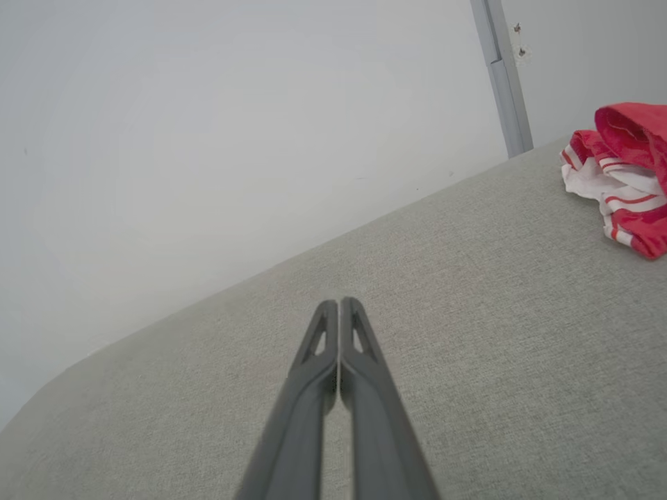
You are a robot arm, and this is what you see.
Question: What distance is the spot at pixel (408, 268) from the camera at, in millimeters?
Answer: 327 mm

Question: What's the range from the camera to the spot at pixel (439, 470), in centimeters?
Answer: 18.2 cm

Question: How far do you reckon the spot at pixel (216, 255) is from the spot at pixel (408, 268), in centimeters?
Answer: 50.0 cm

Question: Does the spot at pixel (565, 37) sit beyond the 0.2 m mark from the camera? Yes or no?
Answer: yes

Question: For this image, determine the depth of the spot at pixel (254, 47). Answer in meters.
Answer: 0.539 m

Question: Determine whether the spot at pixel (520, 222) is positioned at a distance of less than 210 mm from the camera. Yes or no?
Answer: no

